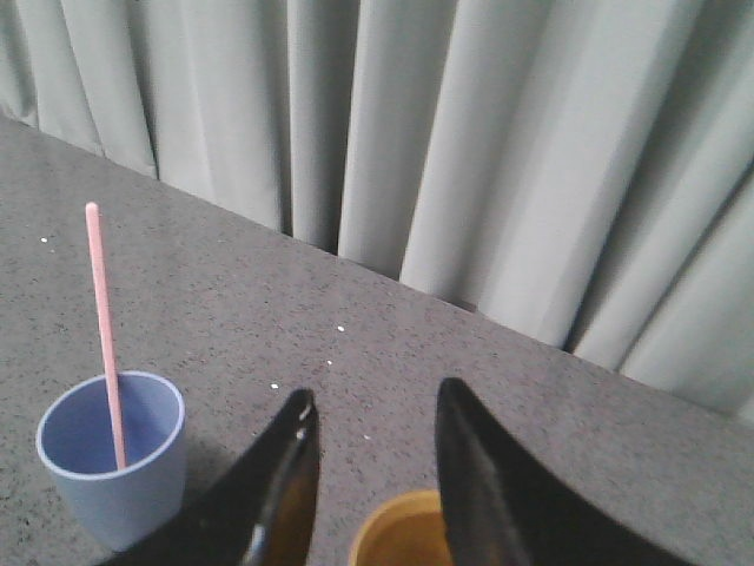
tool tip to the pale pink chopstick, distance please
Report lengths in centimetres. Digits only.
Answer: 27.1
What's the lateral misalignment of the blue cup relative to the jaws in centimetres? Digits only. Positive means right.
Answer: -14.3
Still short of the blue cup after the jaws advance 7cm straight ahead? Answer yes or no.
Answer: Yes.
